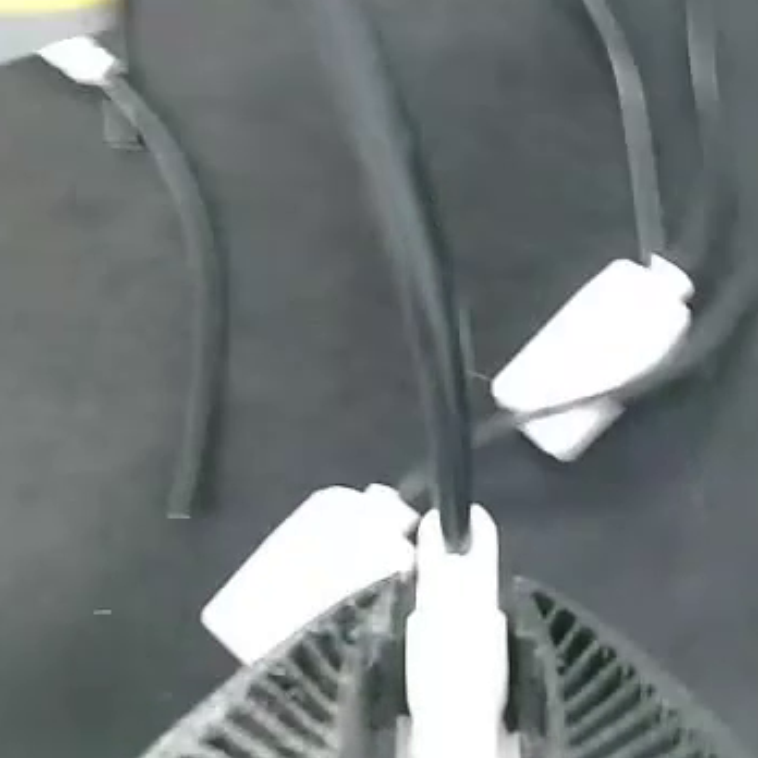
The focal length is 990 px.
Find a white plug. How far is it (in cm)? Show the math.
Pixel: (454, 722)
Endpoints: (407, 674), (509, 666)
Span in pixels = sqrt((509 - 407)^2 + (674 - 666)^2) = 102 px
True span ≈ 1.2 cm
Depth = focal length * true span / span in pixels = 990 * 1.2 / 102 = 11.6 cm
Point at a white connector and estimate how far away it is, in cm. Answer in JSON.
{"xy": [595, 345], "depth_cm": 24.8}
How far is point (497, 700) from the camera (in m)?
0.12
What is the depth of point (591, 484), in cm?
26.9
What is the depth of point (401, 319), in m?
0.27
